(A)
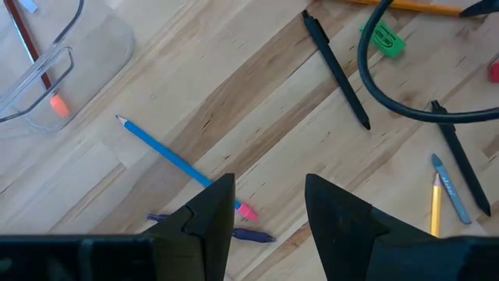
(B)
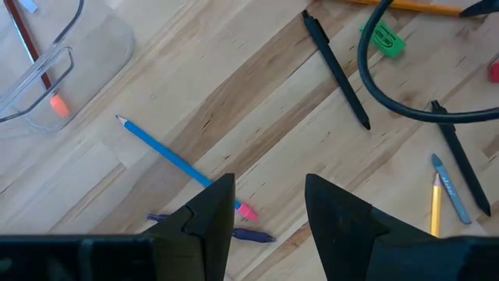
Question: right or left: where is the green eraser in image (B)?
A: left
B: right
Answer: B

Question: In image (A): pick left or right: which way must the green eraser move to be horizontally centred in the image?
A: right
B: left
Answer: B

